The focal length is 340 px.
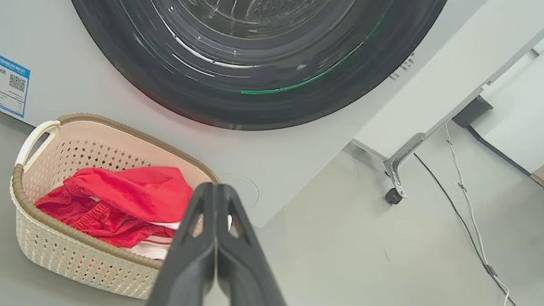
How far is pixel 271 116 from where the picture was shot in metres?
0.503

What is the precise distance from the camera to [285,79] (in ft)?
1.576

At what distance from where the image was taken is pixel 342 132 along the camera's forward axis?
1.866 feet

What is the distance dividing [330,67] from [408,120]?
2.882ft

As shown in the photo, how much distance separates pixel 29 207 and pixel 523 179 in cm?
383.8

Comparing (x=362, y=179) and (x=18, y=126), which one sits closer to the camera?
(x=18, y=126)

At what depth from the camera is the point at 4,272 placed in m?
0.372

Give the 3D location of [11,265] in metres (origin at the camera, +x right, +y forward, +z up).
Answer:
(-0.335, 0.381, -0.146)

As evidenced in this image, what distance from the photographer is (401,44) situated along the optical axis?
0.452 metres

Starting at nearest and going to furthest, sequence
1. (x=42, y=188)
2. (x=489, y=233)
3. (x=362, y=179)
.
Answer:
(x=42, y=188) < (x=362, y=179) < (x=489, y=233)

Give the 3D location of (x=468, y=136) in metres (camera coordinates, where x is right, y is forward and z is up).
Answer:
(1.685, 3.122, 0.138)

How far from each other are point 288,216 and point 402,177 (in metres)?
0.804

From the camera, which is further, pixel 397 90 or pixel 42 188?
pixel 397 90

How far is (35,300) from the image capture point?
37.6 cm

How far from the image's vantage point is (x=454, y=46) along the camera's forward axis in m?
1.108

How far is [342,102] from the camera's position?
1.610 feet

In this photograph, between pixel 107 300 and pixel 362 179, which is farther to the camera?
pixel 362 179

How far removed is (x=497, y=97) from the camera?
2955 mm

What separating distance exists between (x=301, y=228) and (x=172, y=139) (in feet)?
1.298

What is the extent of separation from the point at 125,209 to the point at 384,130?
3.421 ft

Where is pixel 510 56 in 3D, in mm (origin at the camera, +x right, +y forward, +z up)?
(731, 1129, 298)

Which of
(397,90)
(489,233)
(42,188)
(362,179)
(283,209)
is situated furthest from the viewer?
(489,233)

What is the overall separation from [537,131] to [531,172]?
438mm
